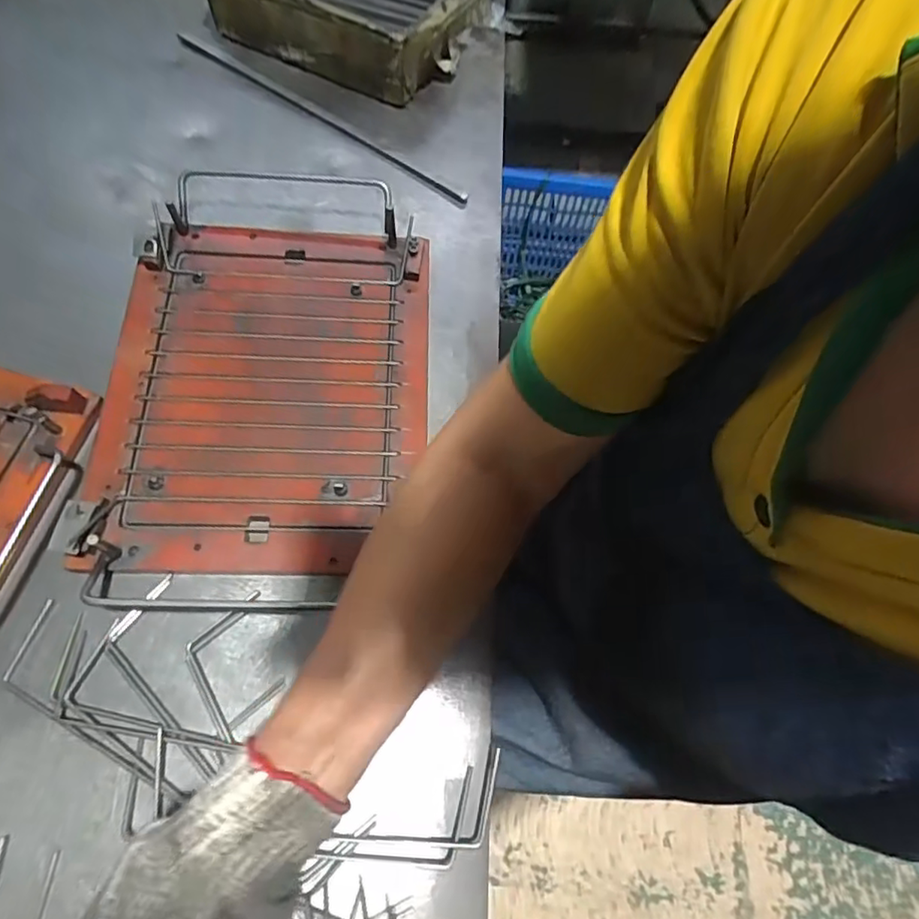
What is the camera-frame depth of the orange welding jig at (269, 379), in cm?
46.1
